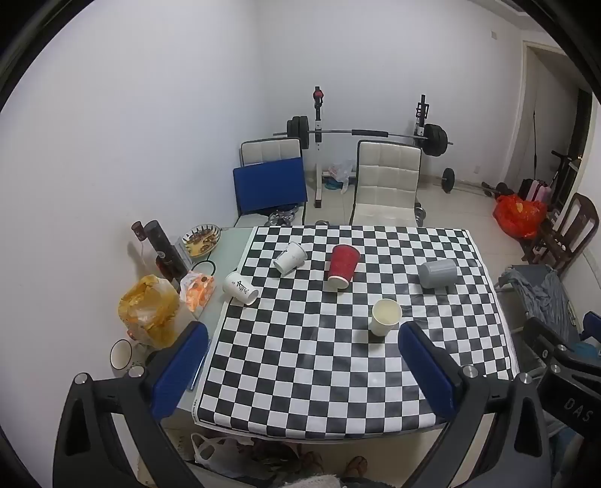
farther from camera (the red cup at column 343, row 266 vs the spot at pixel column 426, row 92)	the spot at pixel column 426, row 92
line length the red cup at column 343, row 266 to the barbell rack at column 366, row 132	1.720 meters
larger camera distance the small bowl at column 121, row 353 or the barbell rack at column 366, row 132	the barbell rack
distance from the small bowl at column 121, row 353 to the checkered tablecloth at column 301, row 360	0.530 meters
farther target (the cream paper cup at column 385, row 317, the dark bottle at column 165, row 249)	the dark bottle
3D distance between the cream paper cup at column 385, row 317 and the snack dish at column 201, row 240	0.739 meters
